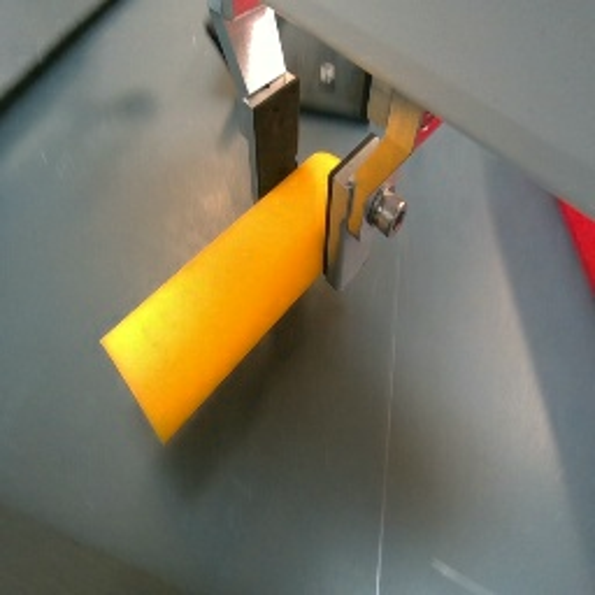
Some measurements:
Q1. Could you estimate how far the spot at [210, 228] is from the camera? I need it in inches.
A1. 7.3 inches

Q2. Straight-line distance, the spot at [475, 152] to the spot at [572, 363]? I need it in inches.
A2. 4.4 inches

Q3. please estimate depth for the spot at [412, 142]
I need it in inches.
A3. 3.8 inches

